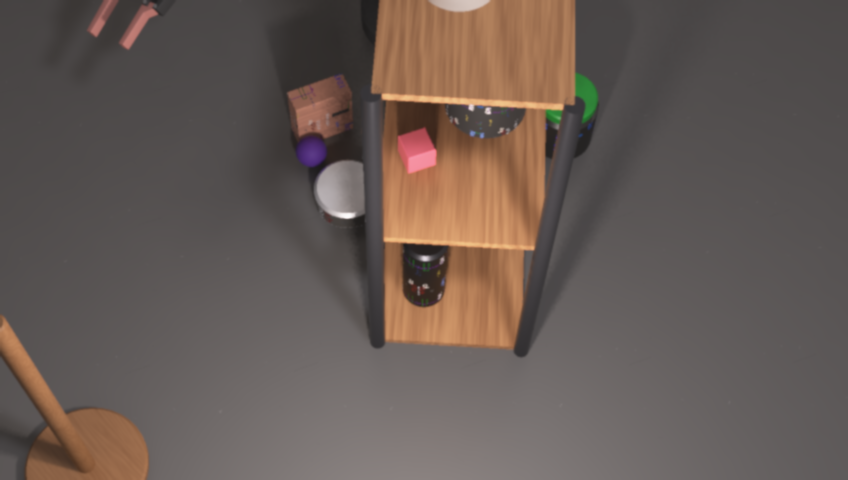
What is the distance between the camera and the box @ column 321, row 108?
About 1.68 metres.
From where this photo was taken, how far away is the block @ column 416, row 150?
About 1.38 metres.
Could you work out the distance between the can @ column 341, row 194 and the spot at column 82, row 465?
About 0.45 metres.
